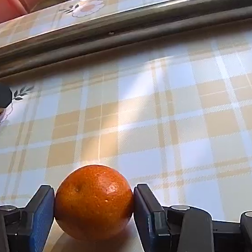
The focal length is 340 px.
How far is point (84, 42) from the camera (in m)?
0.282
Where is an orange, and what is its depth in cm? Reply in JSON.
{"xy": [95, 201], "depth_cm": 12.6}
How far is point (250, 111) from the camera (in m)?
0.195
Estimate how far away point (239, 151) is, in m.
0.178
